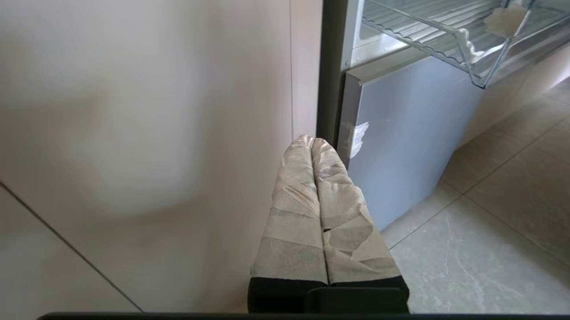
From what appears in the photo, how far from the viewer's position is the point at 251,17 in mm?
422

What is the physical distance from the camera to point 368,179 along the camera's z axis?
789mm

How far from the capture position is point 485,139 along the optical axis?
1522mm

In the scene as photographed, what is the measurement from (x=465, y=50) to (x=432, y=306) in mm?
897

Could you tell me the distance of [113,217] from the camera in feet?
1.566

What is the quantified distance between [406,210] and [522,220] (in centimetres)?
51.1

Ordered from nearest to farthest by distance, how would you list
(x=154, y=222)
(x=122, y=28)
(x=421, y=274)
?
(x=122, y=28)
(x=154, y=222)
(x=421, y=274)

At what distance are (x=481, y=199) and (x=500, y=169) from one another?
243 millimetres

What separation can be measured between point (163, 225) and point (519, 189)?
1511 millimetres

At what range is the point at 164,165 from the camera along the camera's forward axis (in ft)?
1.568

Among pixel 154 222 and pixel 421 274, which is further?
pixel 421 274

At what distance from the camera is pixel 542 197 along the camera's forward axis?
1277 millimetres

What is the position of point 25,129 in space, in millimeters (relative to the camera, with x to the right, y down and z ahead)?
(-302, -42, 335)

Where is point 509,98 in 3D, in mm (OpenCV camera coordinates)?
(1111, -333, 1411)

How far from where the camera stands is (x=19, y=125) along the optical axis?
0.329 metres

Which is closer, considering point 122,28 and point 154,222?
point 122,28

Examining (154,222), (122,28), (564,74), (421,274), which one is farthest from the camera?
(564,74)

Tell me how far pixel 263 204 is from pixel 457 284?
2.708 ft

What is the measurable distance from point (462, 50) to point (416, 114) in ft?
0.964

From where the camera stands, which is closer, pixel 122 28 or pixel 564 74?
pixel 122 28

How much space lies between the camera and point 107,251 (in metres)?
0.514

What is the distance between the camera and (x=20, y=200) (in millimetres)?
381

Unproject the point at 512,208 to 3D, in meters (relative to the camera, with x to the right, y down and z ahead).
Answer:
(0.993, 0.187, 1.243)
